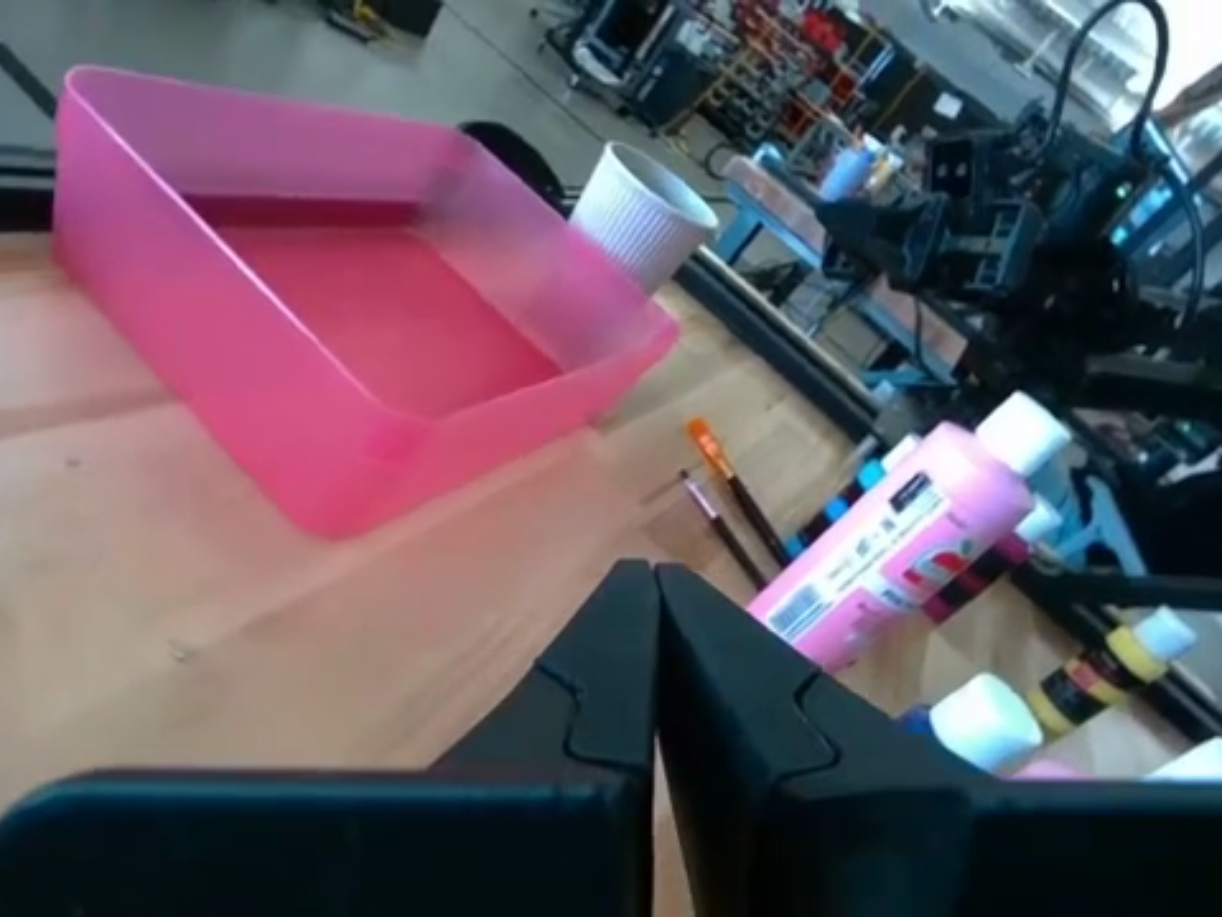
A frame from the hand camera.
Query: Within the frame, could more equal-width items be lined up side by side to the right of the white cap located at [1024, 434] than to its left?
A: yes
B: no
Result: B
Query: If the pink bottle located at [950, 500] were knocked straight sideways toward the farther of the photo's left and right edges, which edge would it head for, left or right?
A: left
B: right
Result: A
